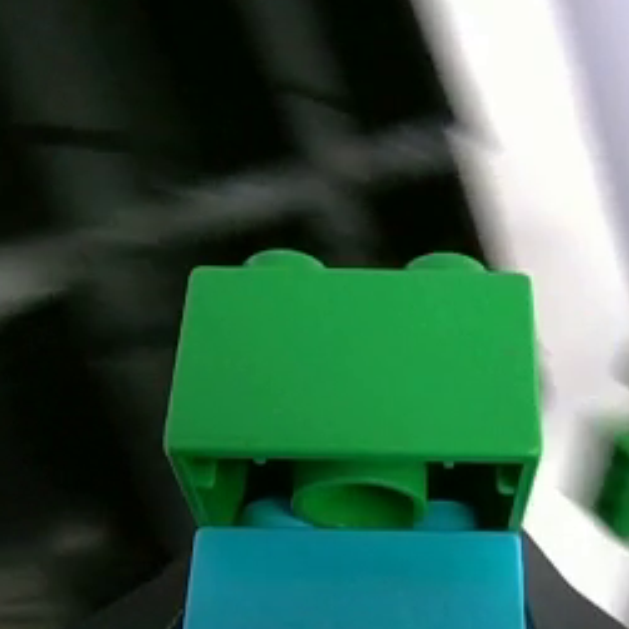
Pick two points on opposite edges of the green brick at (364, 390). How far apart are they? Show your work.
True span ≈ 3.3 cm
Opposite edges: (174, 389), (537, 392)
Span in the image = √((537 − 174)² + (392 − 389)²) = 363 px
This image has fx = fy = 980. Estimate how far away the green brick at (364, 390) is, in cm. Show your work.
Distance from the camera = focal length × true span / span in the image = 980 × 3.3 / 363 = 8.9 cm
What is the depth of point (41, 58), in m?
0.286
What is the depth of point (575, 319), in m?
0.724
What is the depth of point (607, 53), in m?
0.799
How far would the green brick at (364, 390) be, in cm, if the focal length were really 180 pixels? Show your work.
Distance from the camera = focal length × true span / span in the image = 180 × 3.3 / 363 = 1.6 cm
